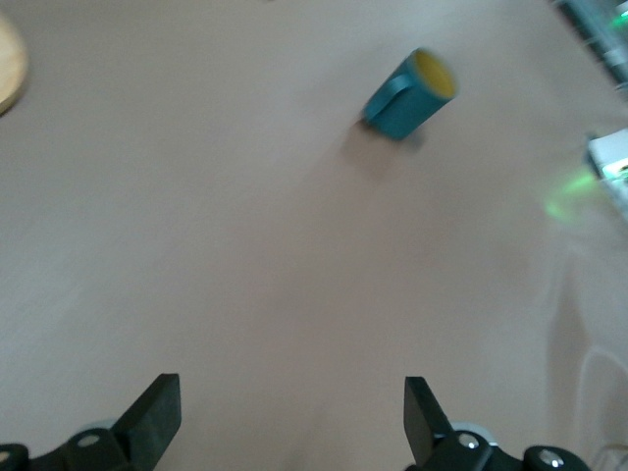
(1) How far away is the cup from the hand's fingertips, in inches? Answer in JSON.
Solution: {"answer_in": 16.3}
